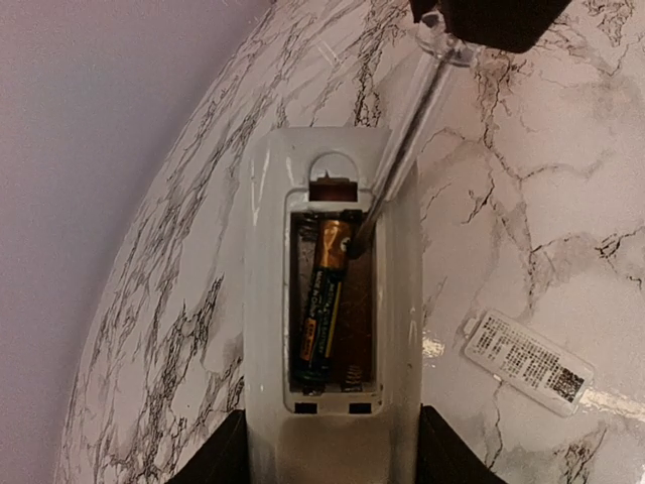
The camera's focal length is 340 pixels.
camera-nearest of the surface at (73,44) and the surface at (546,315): the surface at (546,315)
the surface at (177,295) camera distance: 30.5 cm
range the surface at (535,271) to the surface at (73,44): 65.1 cm
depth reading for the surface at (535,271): 13.5 cm
